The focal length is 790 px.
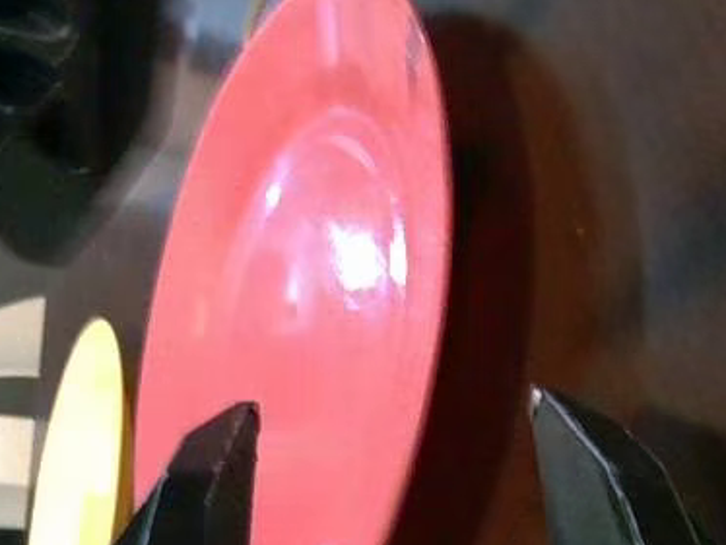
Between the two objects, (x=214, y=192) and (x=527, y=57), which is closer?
(x=527, y=57)

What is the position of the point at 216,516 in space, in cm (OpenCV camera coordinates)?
(-1.6, 2.6, 8.2)

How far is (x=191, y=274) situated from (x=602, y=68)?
20.2 cm

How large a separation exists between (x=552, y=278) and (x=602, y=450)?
0.214 feet

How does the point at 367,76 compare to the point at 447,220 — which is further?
the point at 367,76

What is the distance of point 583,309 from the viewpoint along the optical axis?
0.459ft

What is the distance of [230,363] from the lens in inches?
11.12

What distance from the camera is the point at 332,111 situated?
249 mm

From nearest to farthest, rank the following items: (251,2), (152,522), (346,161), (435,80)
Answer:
(152,522) → (435,80) → (346,161) → (251,2)

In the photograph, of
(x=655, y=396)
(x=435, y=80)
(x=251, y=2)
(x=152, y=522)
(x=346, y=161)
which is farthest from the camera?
(x=251, y=2)

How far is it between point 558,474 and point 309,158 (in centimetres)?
18.1

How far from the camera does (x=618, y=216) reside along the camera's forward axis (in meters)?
0.138

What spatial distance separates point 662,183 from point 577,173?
0.021 metres

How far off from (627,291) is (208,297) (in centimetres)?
20.4

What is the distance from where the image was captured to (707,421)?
11.2cm

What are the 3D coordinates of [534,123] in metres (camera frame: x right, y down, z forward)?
(0.035, -0.031, 0.166)

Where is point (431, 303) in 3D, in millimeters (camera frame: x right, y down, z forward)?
(12, 6, 144)

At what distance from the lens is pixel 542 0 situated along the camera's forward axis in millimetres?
173

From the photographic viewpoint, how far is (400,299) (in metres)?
0.193

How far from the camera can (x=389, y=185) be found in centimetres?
21.0

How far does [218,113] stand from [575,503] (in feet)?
0.765

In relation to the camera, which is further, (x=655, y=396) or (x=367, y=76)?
(x=367, y=76)

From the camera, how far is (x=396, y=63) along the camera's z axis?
20.0 cm
